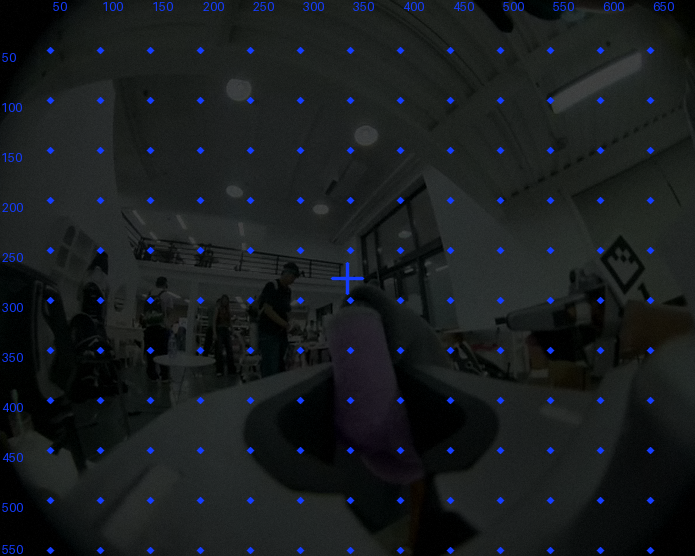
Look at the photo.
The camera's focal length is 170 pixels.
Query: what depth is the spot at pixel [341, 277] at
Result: 7.12 metres, roughly.
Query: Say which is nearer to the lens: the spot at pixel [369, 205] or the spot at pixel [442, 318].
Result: The closer one is the spot at pixel [442, 318].
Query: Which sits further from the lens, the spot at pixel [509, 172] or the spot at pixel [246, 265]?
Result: The spot at pixel [246, 265] is deeper.
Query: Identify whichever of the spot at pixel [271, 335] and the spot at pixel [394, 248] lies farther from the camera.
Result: The spot at pixel [394, 248] lies farther out.
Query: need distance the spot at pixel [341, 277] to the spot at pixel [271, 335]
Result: Close to 5.27 metres.
